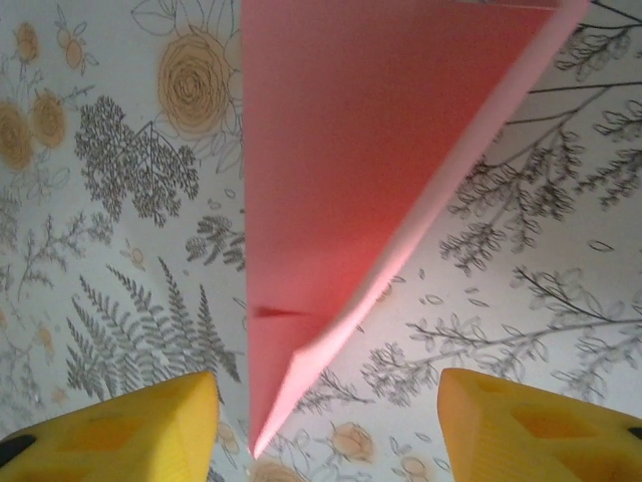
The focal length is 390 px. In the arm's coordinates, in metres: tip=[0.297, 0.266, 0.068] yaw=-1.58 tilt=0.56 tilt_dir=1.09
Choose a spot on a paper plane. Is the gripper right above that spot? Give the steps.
Paper plane: pixel (342, 180)
Going straight down, the gripper lands at: (400, 313)
Gap right in the image ≈ -0.021 m
Gap up in the image ≈ 0.047 m
Image right, in the arm's axes = (cos(yaw), sin(yaw)) = (cos(-1.58), sin(-1.58)) = (-0.009, -1.000)
Image up, in the arm's axes = (-sin(yaw), cos(yaw)) = (1.000, -0.009)
Move = gap right × image right + gap up × image up = -0.021 × (-0.009, -1.000) + 0.047 × (1.000, -0.009) = (0.047, 0.021) m
New position = tip + move = (0.297, 0.266) + (0.047, 0.021) = (0.344, 0.287) m
Length of the move = √(0.047² + 0.021²) = 0.051 m
Lined up (within 0.02 m)? 0.051 ≥ 0.02, so no
